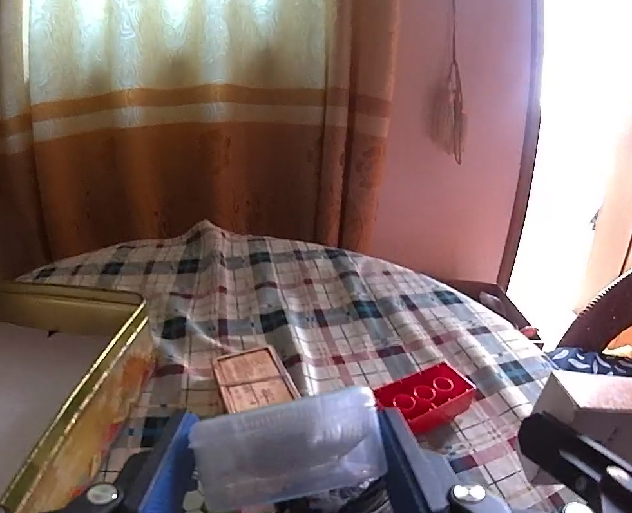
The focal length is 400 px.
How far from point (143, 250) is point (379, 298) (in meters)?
0.261

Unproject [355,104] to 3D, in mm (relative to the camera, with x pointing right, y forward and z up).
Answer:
(69, 636, 260)

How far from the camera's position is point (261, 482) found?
0.093m

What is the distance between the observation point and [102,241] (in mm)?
646

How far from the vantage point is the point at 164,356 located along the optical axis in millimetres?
257

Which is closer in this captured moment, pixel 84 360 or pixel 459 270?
pixel 84 360

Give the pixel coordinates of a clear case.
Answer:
(290, 457)

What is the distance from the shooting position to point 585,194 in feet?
4.238

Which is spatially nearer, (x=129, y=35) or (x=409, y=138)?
(x=129, y=35)

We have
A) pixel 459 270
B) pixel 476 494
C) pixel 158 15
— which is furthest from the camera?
pixel 459 270

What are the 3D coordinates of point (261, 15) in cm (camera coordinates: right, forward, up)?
(-8.9, 63.4, 45.5)

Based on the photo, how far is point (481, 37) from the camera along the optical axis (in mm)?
778

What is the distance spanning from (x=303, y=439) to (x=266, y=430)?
10 mm

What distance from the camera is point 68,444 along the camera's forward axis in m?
0.134

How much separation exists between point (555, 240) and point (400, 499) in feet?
4.937

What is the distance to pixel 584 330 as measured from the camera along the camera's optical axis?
435 millimetres

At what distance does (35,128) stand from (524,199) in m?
1.139

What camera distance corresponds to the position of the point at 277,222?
2.404 feet
